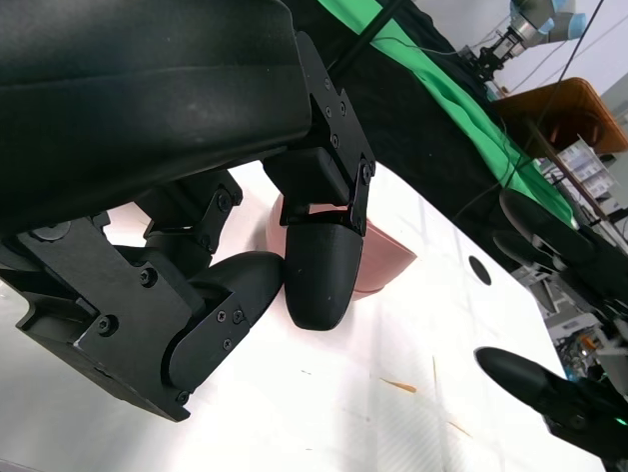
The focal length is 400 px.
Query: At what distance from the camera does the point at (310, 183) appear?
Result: 13.0 cm
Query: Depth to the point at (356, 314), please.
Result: 37.0 cm
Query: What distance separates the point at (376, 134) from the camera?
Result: 86.0 cm
